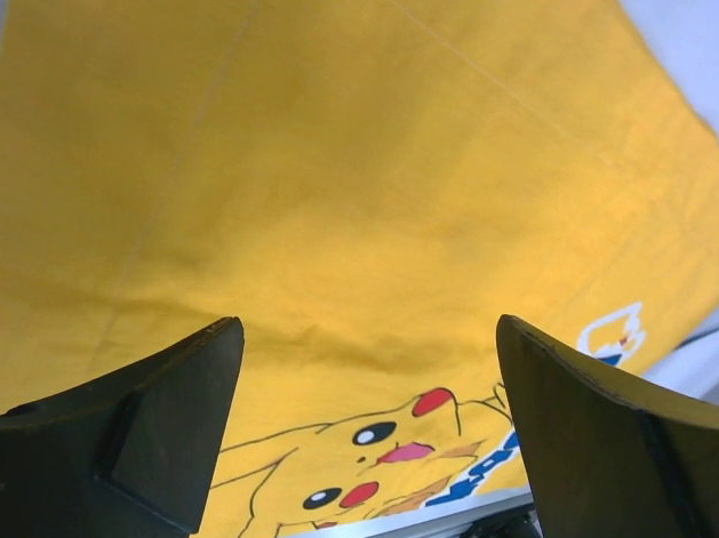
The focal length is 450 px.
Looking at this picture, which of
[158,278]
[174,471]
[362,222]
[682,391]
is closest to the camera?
[174,471]

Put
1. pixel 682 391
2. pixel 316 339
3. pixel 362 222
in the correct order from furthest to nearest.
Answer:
pixel 682 391 > pixel 316 339 > pixel 362 222

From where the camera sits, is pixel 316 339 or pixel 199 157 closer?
pixel 199 157

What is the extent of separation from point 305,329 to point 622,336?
30.1 centimetres

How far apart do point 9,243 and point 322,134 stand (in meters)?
0.10

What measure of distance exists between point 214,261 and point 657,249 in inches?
11.32

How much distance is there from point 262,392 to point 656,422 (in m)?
0.18

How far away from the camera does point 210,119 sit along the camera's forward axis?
0.417 ft

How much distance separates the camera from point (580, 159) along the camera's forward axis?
20.4 cm

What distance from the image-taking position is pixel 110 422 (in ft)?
0.25

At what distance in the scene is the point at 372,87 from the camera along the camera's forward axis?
5.54 inches

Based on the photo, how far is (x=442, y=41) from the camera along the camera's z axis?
14.1 cm

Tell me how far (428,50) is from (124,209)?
106 millimetres

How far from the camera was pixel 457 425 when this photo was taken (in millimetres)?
342

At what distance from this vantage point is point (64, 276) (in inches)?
5.48

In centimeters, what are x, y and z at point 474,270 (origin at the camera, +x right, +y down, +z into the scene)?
(5.8, 0.1, 22.5)

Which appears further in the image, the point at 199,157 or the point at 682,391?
the point at 682,391

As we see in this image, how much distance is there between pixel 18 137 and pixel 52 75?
0.060 feet

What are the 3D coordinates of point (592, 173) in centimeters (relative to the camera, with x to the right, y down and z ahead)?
(11.3, -4.7, 21.4)

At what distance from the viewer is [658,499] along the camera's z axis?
0.214 feet

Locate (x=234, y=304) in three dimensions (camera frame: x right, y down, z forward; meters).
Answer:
(-0.049, 0.014, 0.175)

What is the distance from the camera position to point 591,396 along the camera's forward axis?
0.274 feet

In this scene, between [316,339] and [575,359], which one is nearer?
[575,359]
